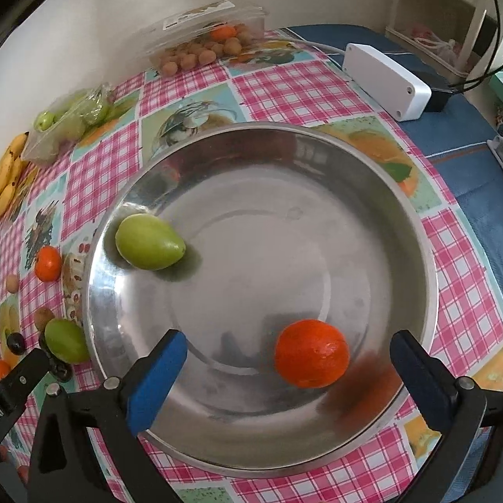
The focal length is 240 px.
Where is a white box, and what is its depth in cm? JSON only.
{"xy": [385, 85], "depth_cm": 18.8}
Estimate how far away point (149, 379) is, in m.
0.069
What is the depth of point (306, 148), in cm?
16.3
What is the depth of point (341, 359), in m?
0.114
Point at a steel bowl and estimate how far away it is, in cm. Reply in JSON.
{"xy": [367, 182], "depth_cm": 15.1}
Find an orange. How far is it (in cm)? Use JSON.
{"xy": [312, 357], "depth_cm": 11.1}
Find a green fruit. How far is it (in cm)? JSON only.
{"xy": [149, 241], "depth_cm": 13.9}
